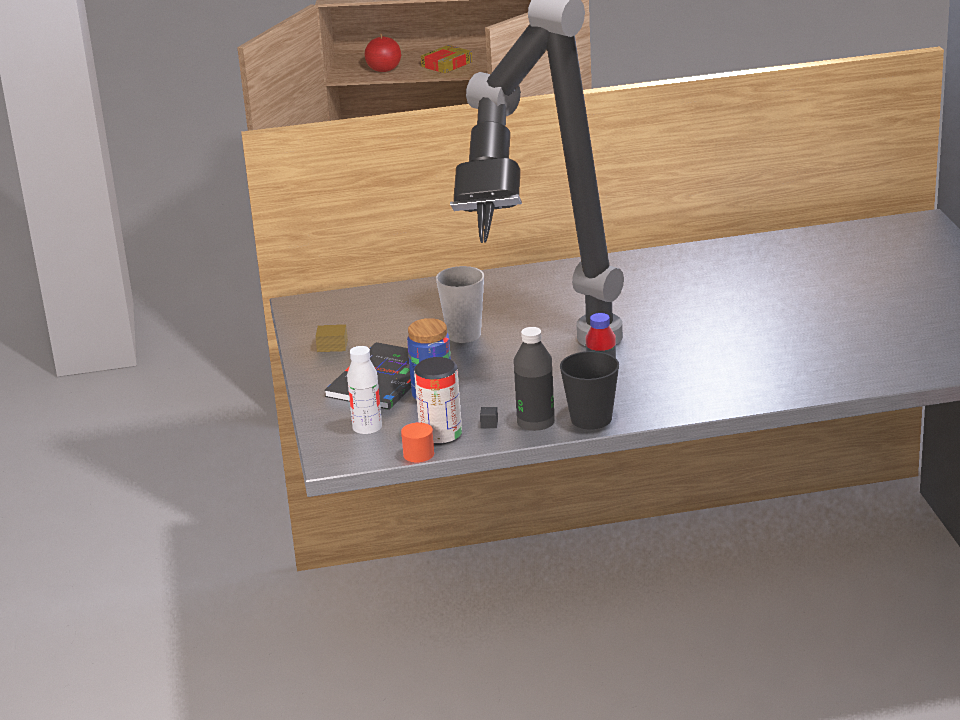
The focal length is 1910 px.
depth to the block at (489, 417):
9.7 ft
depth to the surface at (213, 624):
11.9 ft
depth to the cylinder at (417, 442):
9.4 ft
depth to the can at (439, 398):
9.5 ft
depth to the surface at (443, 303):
10.5 ft
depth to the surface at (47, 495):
13.4 ft
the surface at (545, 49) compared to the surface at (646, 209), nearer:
The surface at (545, 49)
